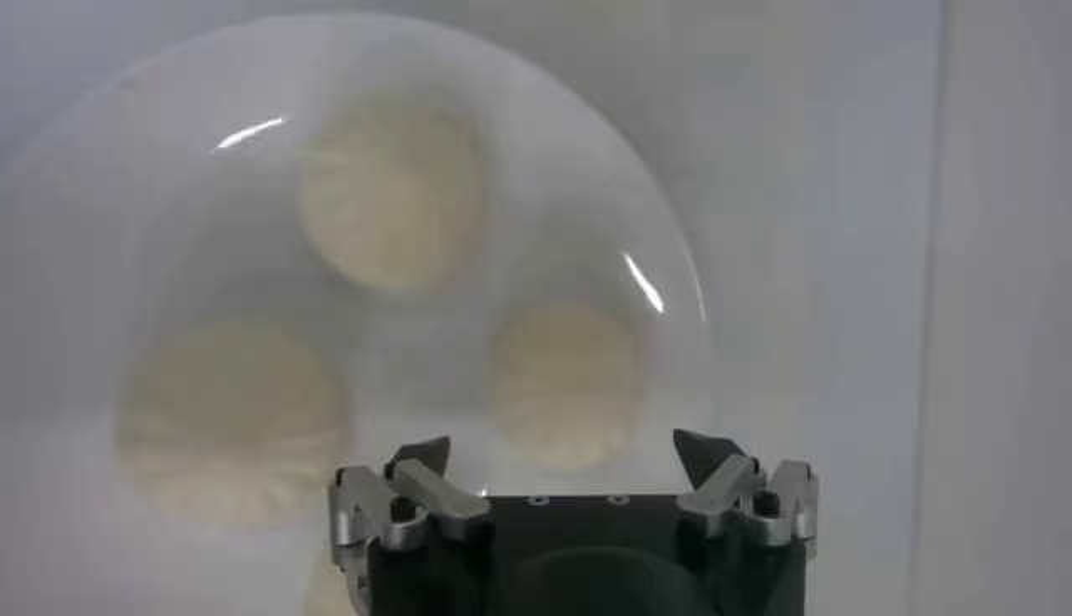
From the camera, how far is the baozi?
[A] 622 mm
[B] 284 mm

B

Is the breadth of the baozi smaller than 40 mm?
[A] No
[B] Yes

A

